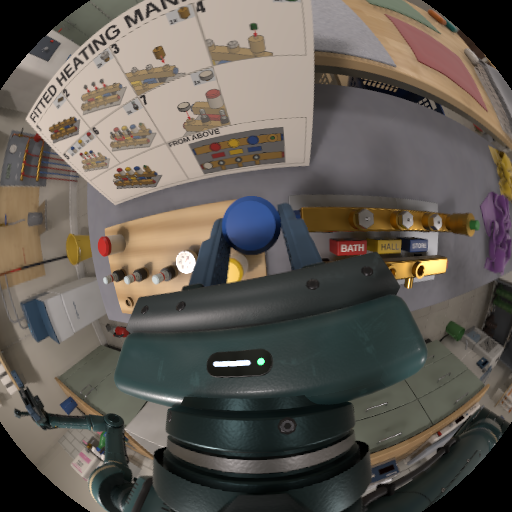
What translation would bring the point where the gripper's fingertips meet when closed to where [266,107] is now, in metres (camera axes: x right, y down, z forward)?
(0.015, -0.156, 0.026)

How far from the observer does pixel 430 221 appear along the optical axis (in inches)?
7.28

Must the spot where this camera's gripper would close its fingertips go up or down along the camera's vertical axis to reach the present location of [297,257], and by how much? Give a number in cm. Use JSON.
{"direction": "down", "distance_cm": 3.0}

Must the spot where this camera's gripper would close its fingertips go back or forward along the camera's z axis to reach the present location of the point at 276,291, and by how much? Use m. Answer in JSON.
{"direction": "back", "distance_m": 0.089}

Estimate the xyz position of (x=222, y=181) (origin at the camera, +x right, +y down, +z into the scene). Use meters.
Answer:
(-0.059, -0.130, 0.300)

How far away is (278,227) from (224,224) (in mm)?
38

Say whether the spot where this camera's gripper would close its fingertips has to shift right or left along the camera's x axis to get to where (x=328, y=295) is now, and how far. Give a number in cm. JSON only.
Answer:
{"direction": "right", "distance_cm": 2.5}

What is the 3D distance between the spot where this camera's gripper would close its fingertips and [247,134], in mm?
155

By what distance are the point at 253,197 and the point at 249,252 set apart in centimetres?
3.8

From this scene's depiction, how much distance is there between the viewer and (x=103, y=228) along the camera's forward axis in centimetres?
34.8

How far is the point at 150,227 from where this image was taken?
1.053 ft

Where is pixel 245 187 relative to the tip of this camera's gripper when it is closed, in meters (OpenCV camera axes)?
(-0.016, -0.087, 0.148)

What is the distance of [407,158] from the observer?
0.805ft

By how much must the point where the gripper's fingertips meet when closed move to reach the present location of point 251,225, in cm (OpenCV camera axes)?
(-0.1, 0.8, -2.7)

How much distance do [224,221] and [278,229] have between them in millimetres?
38

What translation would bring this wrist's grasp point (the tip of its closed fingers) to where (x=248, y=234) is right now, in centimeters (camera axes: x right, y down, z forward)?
(-0.3, 1.4, -2.5)

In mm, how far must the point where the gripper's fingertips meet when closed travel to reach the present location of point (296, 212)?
108

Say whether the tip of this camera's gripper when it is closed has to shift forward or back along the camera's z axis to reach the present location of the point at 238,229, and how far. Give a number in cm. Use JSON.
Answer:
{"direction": "back", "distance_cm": 2.5}

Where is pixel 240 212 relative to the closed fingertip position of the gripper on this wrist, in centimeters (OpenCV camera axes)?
(-0.9, -0.1, -2.8)

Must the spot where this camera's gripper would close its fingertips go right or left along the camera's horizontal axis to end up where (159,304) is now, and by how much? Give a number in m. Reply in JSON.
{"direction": "left", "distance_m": 0.040}
